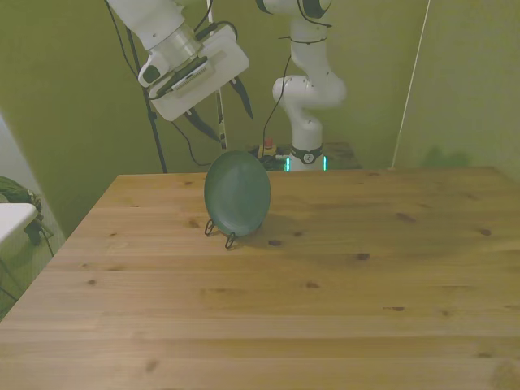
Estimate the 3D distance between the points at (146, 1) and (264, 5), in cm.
46.7
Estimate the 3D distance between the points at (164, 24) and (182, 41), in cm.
3.5
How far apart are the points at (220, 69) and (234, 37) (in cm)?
6.0
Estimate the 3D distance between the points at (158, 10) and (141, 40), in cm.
6.1
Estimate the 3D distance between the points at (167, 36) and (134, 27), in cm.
5.2
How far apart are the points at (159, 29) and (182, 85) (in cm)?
10.6
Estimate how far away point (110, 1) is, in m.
0.485
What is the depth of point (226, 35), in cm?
55.4
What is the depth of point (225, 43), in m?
0.560
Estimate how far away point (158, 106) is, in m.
0.600
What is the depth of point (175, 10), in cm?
52.3
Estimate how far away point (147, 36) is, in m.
0.515
